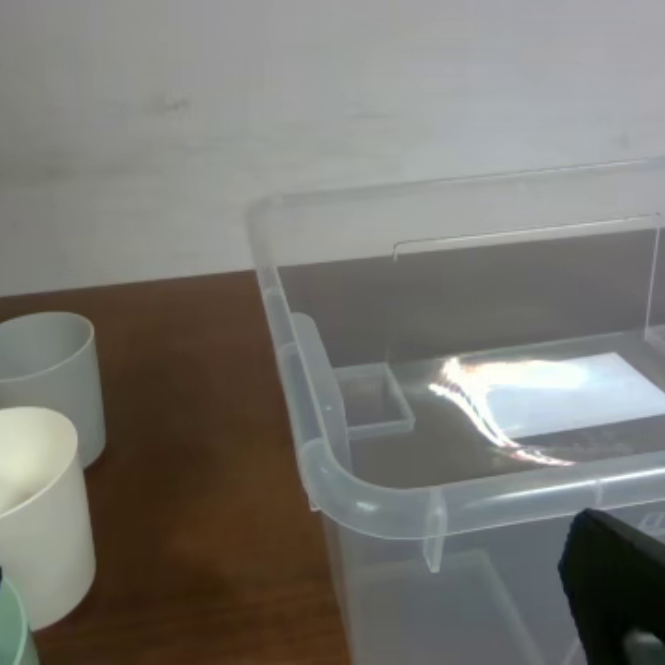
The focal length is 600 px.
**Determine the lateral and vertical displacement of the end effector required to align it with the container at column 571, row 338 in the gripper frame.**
217 millimetres to the right and 131 millimetres down.

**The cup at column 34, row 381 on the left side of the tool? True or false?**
True.

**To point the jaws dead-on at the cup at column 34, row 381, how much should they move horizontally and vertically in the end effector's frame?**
135 millimetres to the left and 92 millimetres down.

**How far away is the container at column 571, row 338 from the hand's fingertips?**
About 420 millimetres.

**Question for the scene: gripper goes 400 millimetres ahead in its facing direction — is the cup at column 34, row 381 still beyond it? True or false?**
False.

